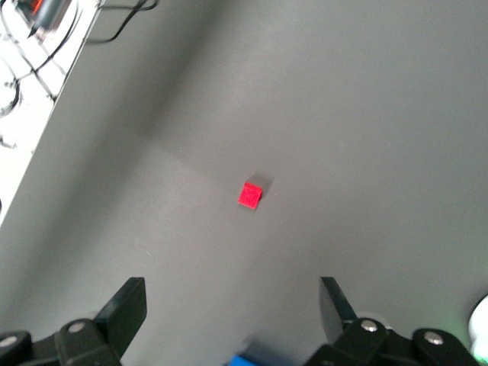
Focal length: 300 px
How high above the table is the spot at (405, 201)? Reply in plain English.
Its height is 0.0 inches.
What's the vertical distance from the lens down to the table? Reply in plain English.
It's 22.4 inches up.
